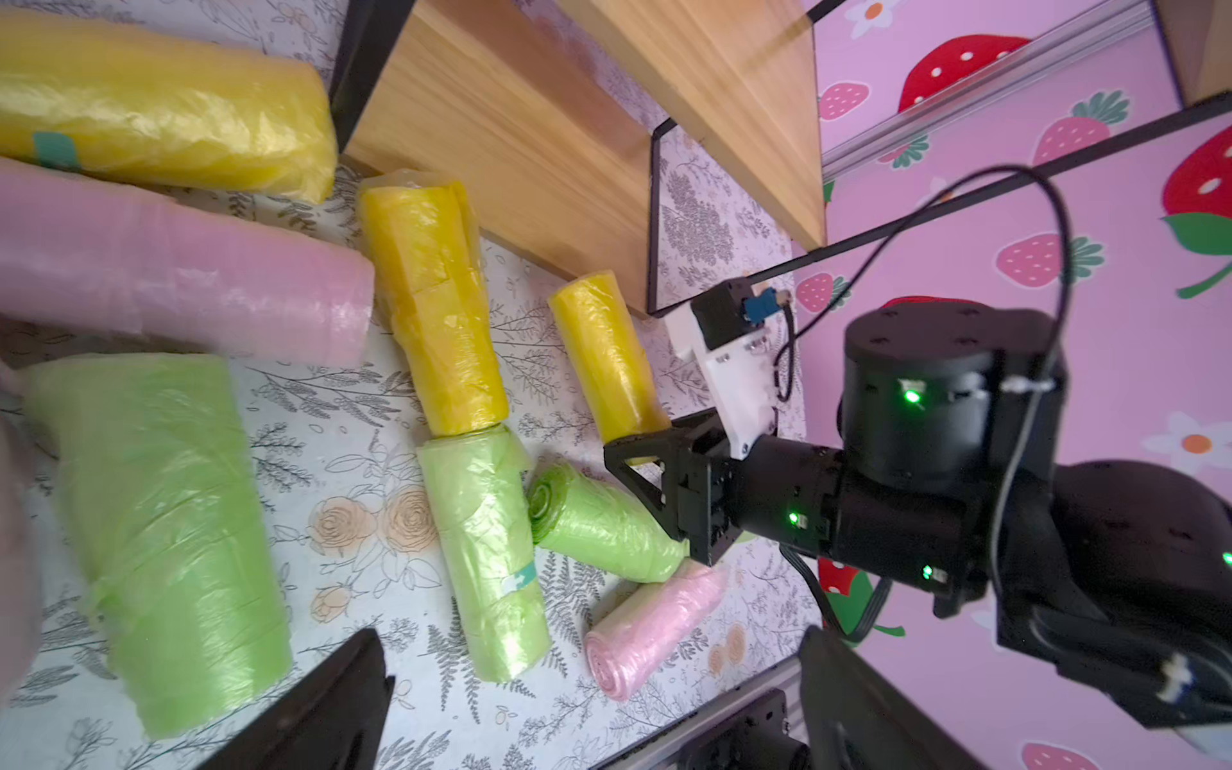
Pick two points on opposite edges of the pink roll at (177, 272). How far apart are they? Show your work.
Real span ≈ 5.2 cm
Edges: (164, 337), (191, 208)
Span in the image = √((191 - 164)² + (337 - 208)²) = 132 px
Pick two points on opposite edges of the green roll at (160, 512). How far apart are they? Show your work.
Real span ≈ 13.5 cm
Edges: (117, 355), (216, 717)
Span in the image = √((216 - 117)² + (717 - 355)²) = 375 px
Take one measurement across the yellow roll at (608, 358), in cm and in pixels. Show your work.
Real span ≈ 4.8 cm
Edges: (576, 372), (641, 346)
Span in the image = √((641 - 576)² + (372 - 346)²) = 70 px
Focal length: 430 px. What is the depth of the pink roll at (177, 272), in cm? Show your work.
Distance = focal length · real span / span in the image = 430 · 5.2 / 132 = 16.9 cm
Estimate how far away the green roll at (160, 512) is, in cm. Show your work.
Distance = focal length · real span / span in the image = 430 · 13.5 / 375 = 15.5 cm
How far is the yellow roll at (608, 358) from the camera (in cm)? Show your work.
Distance = focal length · real span / span in the image = 430 · 4.8 / 70 = 29.5 cm
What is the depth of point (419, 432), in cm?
27.3
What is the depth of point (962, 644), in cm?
54.4
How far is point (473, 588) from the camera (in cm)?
24.6
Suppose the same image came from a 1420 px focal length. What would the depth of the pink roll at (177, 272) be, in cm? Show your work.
Distance = focal length · real span / span in the image = 1420 · 5.2 / 132 = 55.9 cm
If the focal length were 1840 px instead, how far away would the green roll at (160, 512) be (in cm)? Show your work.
Distance = focal length · real span / span in the image = 1840 · 13.5 / 375 = 66.2 cm
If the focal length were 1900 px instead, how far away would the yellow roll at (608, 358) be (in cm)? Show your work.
Distance = focal length · real span / span in the image = 1900 · 4.8 / 70 = 130.3 cm
